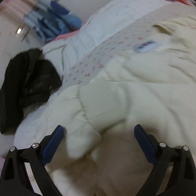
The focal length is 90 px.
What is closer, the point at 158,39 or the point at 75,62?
the point at 158,39

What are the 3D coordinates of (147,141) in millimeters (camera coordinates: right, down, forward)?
(49, 43, 76)

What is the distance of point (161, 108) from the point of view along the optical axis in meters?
0.113

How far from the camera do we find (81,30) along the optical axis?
0.540 metres

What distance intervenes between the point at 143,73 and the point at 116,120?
4.19 inches

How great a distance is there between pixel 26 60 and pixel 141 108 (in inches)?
20.32

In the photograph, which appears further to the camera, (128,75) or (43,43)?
(43,43)

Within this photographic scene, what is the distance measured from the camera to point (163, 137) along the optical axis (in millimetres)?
92

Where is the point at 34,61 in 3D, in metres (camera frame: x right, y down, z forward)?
(-0.334, -0.195, 0.375)

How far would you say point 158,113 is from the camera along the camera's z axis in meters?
0.114

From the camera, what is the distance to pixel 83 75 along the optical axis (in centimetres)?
33.6

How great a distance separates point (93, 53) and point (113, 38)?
10.8 cm

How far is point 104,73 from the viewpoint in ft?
0.776

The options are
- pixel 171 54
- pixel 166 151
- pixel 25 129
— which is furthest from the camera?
pixel 25 129

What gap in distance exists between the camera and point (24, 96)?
372 mm

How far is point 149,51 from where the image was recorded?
0.642 feet

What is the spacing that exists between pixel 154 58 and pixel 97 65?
0.193 metres
